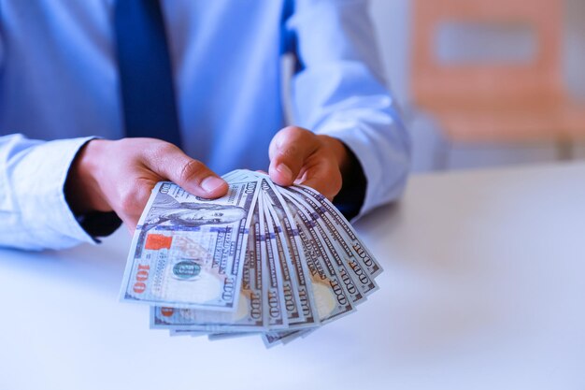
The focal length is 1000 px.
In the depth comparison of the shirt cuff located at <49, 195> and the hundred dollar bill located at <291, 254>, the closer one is the hundred dollar bill.
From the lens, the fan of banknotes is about 60 cm away.
